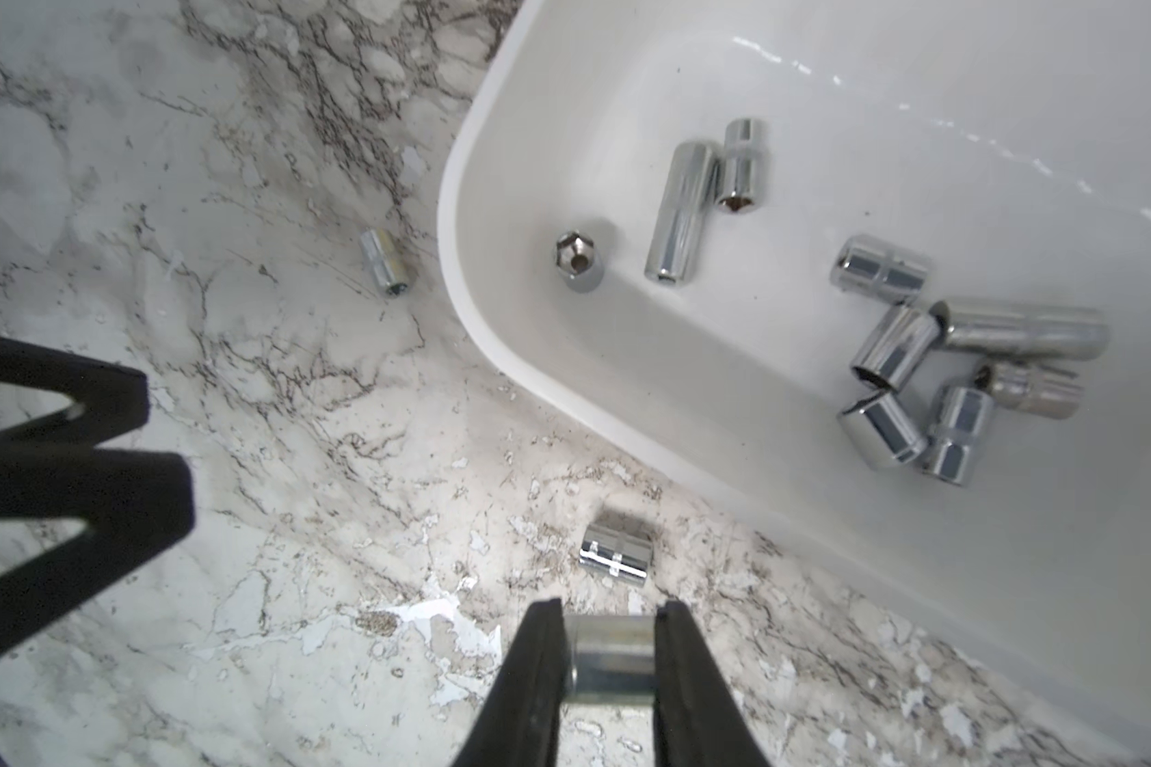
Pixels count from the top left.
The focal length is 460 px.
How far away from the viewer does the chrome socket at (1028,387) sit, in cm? Approximately 14.8 cm.
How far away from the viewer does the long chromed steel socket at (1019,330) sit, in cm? Approximately 15.2 cm.
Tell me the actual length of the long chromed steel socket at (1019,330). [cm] My estimate is 5.5 cm.
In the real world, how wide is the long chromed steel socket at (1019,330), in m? I'd say 0.018 m.
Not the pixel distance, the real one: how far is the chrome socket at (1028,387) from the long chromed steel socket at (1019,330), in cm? I get 1.8 cm.
